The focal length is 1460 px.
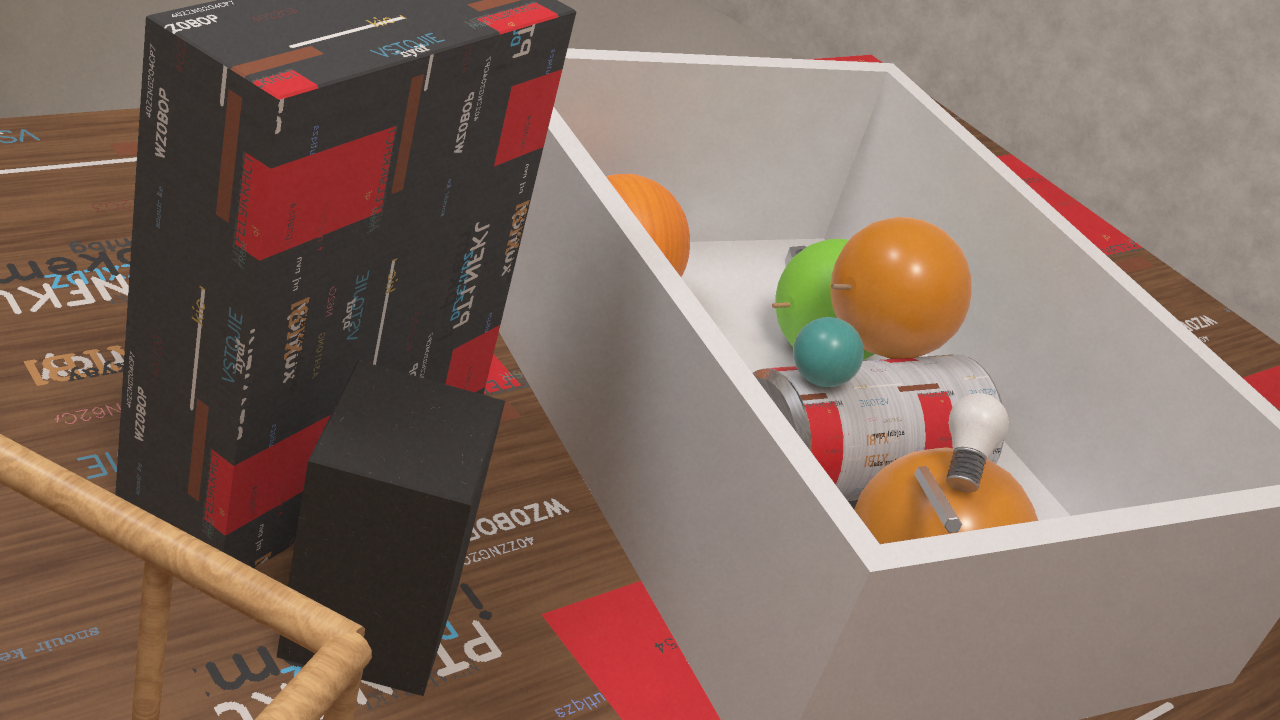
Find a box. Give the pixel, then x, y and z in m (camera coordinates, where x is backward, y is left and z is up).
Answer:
(392,515), at (-0.503, 0.085, -0.054)

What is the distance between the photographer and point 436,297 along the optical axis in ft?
1.928

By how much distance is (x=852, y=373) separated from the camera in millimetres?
651

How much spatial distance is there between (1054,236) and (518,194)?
0.986ft

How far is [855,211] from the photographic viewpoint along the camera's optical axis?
892 mm

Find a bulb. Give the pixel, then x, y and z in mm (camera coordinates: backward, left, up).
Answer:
(974,438), at (-595, -136, -32)

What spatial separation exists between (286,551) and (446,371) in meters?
0.101

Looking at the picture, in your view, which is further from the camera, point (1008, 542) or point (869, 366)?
point (869, 366)

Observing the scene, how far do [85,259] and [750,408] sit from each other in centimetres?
36.3

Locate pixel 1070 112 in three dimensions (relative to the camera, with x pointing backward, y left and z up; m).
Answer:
(-3.082, -0.909, 0.523)

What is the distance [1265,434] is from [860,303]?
18.8 centimetres

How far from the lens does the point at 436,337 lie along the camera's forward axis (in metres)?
0.605

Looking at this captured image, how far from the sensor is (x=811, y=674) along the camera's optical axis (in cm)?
52.3

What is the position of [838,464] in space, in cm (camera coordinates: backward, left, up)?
(-65.9, -9.0, -4.7)

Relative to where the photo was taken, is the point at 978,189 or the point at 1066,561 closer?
the point at 1066,561

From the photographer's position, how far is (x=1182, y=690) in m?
0.660

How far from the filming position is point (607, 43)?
127.61 inches

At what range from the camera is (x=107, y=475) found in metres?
0.603

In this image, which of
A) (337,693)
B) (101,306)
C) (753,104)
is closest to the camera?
(337,693)
